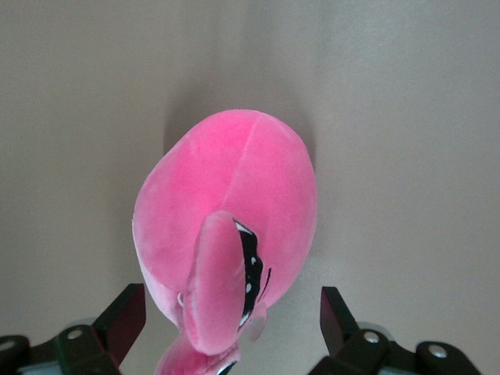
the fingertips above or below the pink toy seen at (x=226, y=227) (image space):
below
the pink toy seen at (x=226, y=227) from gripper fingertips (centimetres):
5.5
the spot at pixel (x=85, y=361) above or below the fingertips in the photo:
below
